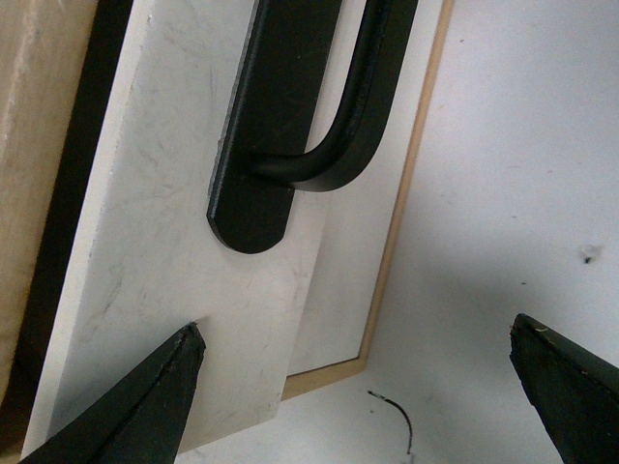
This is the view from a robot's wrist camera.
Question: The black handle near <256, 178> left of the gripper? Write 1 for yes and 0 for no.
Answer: 1

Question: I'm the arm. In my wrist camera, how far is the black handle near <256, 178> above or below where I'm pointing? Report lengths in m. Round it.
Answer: up: 0.03

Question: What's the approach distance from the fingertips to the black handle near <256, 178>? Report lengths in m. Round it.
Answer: 0.02

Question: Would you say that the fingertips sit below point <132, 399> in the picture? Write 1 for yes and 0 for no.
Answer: 0

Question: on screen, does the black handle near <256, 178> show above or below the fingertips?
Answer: above

